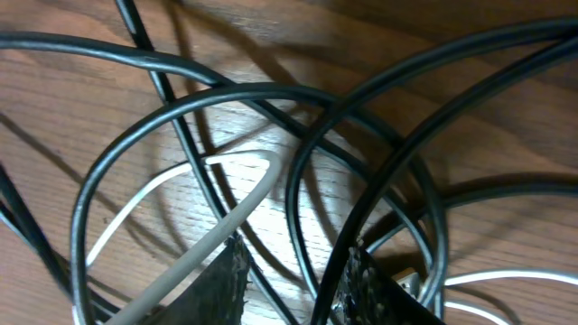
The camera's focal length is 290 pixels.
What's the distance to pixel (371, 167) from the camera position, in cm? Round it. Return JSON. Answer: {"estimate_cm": 10}
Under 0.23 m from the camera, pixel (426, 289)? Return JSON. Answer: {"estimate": true}
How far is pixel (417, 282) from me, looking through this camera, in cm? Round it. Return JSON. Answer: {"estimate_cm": 11}
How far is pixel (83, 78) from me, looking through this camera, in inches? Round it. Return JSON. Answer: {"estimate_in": 4}
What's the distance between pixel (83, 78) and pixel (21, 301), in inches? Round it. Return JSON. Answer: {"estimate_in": 6}
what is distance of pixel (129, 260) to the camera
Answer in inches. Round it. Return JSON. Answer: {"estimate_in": 6}
